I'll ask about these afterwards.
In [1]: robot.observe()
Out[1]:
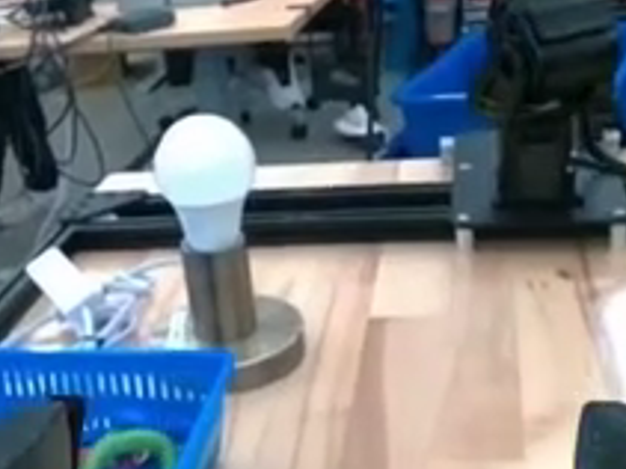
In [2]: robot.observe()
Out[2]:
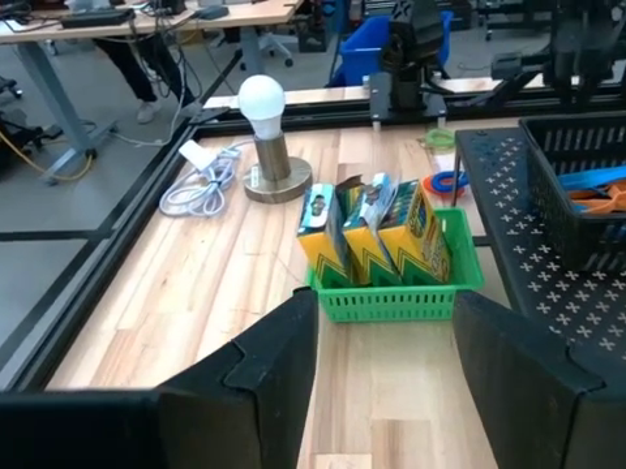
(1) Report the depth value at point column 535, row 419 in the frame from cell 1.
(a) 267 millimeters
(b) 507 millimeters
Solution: b
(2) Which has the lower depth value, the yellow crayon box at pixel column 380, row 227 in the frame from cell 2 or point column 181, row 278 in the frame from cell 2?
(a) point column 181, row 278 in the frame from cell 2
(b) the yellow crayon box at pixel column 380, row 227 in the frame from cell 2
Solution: b
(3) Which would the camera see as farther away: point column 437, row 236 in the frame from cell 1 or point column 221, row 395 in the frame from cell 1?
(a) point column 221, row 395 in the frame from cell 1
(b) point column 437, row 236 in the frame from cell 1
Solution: b
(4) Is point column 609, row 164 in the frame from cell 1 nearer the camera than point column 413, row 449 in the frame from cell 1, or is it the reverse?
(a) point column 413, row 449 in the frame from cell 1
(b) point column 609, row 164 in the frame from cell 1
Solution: a
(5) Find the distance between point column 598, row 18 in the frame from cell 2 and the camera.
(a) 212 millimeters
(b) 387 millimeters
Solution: b
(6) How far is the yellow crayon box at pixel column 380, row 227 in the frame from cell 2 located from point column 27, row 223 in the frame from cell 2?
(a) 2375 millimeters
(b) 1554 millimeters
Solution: a
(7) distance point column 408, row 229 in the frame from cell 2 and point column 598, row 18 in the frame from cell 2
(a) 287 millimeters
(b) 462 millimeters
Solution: a
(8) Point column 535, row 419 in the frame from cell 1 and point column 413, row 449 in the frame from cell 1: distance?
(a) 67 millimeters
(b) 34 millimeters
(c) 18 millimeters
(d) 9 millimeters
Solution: a
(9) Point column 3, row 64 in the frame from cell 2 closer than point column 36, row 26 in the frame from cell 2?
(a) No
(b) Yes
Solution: a
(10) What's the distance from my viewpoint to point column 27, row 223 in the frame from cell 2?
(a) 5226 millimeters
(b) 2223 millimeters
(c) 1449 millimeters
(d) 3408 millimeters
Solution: b
